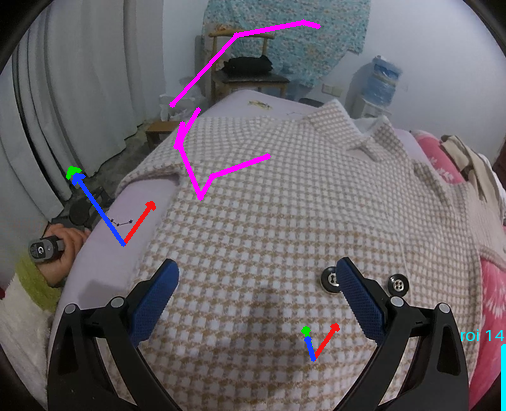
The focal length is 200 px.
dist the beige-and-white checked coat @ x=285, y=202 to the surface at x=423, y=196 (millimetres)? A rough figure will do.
267 mm
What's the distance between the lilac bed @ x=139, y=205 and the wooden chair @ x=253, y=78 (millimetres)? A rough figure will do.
998 mm
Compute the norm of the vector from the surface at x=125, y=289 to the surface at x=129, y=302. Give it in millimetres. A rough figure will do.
99 mm
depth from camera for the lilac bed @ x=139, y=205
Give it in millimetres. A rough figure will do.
205 mm
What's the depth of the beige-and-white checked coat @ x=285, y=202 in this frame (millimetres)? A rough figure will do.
213 mm
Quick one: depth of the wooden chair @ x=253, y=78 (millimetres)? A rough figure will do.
900 mm
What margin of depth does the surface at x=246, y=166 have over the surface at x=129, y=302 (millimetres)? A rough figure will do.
181 mm
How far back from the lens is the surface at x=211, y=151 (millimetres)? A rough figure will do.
260 mm
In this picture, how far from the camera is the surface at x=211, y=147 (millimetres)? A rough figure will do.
270 mm
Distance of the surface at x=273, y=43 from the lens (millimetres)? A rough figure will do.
1156 mm
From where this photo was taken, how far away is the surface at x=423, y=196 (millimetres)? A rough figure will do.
252 mm
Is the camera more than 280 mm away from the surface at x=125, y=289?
no
